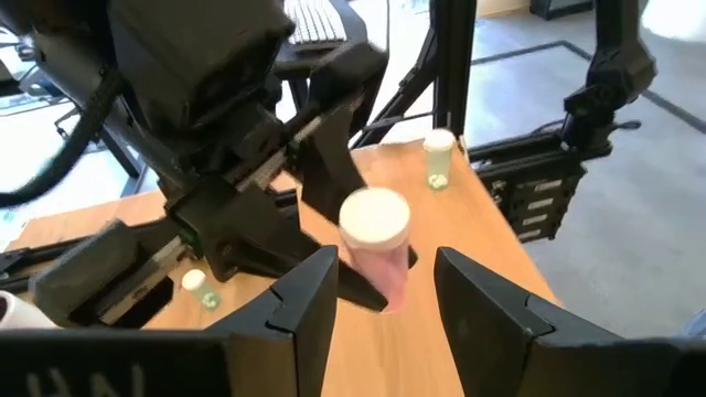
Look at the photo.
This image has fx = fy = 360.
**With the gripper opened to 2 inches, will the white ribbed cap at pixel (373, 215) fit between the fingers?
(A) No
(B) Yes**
(B) Yes

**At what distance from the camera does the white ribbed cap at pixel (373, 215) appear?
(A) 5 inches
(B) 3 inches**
(A) 5 inches

